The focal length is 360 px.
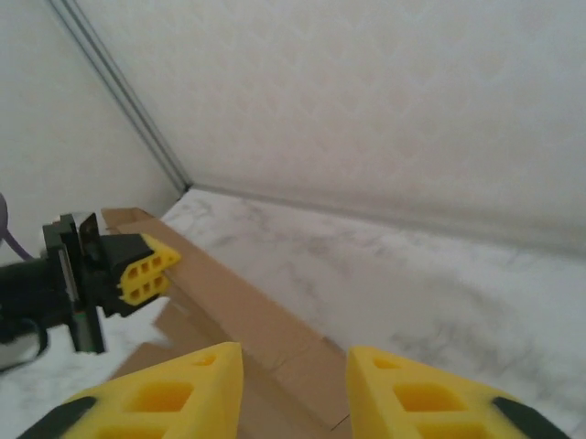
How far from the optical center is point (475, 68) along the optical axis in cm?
34.7

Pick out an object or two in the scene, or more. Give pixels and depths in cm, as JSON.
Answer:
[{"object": "raised cardboard strip", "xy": [248, 312], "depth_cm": 25.9}]

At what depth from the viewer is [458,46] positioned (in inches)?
13.39

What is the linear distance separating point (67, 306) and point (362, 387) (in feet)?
0.856

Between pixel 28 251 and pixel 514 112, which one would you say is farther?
pixel 28 251

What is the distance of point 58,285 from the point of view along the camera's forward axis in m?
0.257

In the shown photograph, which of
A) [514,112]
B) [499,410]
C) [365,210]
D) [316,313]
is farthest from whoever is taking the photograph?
[365,210]

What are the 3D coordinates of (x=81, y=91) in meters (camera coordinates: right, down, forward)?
(-0.394, -0.243, 0.665)

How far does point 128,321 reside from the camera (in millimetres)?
583

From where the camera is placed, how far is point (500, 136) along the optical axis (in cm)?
38.5

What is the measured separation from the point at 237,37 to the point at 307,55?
0.342 feet

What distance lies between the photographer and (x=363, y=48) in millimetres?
390

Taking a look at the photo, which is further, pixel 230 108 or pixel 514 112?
pixel 230 108

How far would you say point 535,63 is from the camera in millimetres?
319

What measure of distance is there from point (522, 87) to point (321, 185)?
32.9cm

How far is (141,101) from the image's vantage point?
0.728 metres

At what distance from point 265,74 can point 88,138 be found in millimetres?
410

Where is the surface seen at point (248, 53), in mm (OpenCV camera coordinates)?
(-59, -227, 480)
